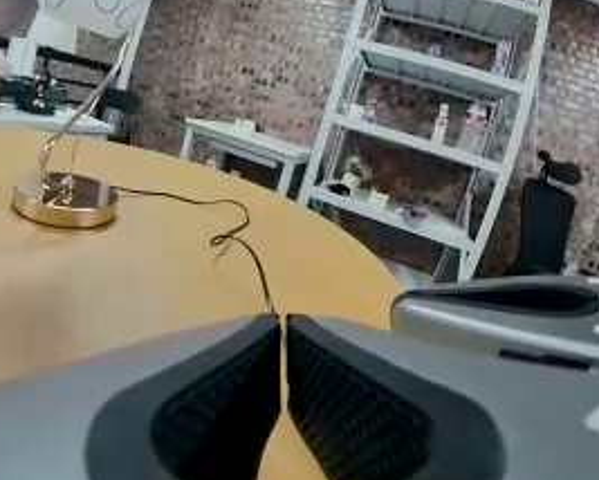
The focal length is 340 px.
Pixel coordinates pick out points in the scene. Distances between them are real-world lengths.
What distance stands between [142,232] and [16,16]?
5648 millimetres

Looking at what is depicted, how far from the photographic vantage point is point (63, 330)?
25.1 cm

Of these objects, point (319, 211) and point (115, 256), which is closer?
point (115, 256)

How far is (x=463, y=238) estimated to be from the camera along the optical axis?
5.521 feet

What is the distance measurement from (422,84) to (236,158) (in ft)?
5.012

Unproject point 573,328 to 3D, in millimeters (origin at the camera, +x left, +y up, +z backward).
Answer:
(-104, -40, -115)

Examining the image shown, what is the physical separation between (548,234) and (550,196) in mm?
207

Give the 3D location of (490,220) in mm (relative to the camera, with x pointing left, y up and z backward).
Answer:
(-951, 60, -1591)

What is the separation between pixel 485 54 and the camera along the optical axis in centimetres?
189.2

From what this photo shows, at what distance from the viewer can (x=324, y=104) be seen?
232.6 centimetres

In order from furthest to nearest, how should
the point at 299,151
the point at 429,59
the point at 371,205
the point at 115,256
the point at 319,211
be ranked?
1. the point at 319,211
2. the point at 299,151
3. the point at 371,205
4. the point at 429,59
5. the point at 115,256

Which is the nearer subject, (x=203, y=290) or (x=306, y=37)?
(x=203, y=290)

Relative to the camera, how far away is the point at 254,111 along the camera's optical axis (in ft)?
8.213

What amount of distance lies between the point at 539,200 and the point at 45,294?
2.011 meters

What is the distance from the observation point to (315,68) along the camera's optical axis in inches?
89.43

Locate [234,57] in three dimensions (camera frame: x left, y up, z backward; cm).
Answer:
(53.7, 147.3, -243.9)

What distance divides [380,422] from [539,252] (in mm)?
2022

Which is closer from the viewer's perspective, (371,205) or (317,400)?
(317,400)

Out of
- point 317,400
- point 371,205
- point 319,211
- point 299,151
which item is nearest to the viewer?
point 317,400

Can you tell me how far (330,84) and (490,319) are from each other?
243.8 cm

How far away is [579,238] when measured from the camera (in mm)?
1994

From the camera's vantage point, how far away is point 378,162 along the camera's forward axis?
229.7cm

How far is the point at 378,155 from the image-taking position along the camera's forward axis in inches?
89.96
